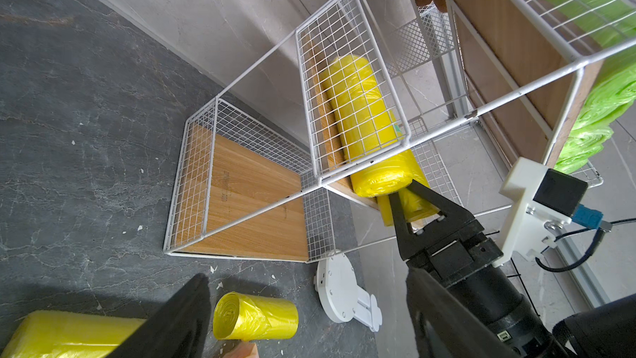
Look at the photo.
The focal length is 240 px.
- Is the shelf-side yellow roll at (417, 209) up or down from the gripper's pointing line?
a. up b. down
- b. down
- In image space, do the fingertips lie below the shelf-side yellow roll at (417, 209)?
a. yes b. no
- a. yes
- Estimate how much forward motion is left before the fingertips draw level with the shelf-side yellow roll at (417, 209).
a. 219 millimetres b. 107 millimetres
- b. 107 millimetres
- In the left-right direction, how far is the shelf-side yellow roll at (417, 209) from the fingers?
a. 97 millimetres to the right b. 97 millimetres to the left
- a. 97 millimetres to the right
